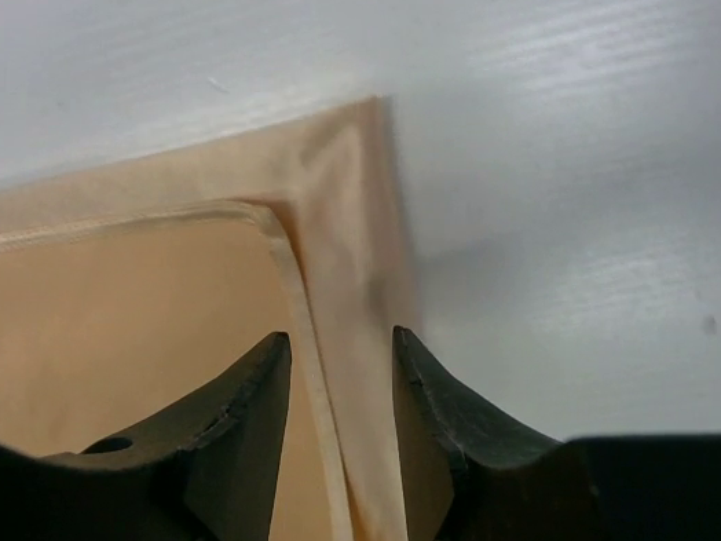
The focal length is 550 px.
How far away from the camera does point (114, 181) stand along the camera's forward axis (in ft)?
0.647

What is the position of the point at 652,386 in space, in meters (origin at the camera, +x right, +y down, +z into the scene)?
(0.100, 0.039, 0.184)

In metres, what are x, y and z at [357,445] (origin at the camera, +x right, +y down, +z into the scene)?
(-0.001, 0.067, 0.209)

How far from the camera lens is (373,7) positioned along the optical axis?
16.8cm

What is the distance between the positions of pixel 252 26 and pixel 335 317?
0.101 metres

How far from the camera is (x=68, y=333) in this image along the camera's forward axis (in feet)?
0.709

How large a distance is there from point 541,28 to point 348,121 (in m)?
0.065

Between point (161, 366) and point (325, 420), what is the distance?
0.222 feet

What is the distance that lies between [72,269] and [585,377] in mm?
193

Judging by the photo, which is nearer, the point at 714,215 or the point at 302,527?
the point at 714,215

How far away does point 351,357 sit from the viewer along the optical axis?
0.199 metres

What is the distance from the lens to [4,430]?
23.7 centimetres

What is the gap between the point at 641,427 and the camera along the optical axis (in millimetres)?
188

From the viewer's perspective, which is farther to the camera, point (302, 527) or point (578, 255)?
point (302, 527)

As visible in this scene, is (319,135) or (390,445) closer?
(319,135)

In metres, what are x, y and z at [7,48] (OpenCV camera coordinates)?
(-0.126, -0.079, 0.192)

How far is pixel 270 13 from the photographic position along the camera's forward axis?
0.569 ft

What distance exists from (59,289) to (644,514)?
22.5 centimetres

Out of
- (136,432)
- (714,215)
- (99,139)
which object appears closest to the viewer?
(136,432)

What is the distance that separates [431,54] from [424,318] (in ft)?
0.286

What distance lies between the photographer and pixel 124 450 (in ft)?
0.230

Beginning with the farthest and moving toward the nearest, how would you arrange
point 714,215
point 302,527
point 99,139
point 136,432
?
point 302,527 > point 99,139 > point 714,215 > point 136,432

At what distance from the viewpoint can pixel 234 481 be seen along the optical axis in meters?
0.081
